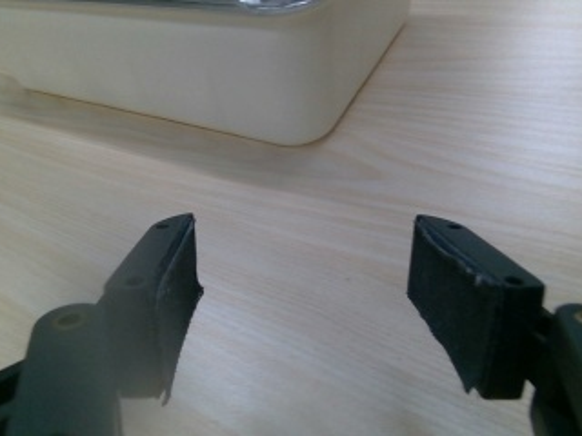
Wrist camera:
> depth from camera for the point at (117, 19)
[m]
~0.194 metres
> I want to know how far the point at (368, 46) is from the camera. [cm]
~22.8 centimetres
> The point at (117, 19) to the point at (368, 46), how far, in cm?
~13.6 centimetres
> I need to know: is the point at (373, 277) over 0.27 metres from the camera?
no
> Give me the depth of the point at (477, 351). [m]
~0.075 metres
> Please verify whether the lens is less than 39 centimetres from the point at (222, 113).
yes
